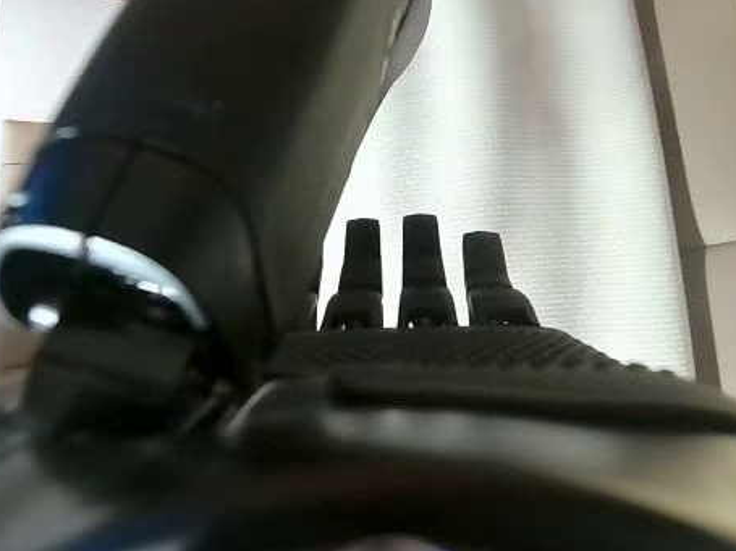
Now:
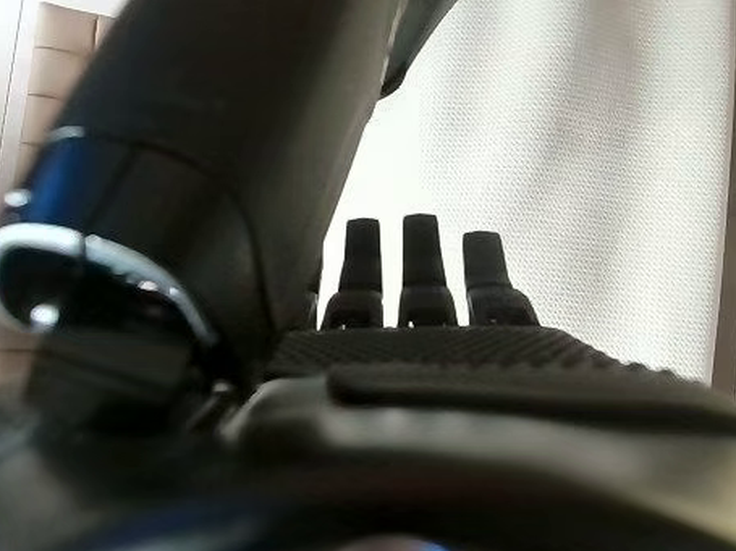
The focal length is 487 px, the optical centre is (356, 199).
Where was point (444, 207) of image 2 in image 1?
hidden
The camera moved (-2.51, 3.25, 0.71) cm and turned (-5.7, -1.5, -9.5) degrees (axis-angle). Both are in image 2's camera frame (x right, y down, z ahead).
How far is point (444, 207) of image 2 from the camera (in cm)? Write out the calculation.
Same point in image 1: hidden, so can't triangulate
Depth by eye ~ 36.7 cm
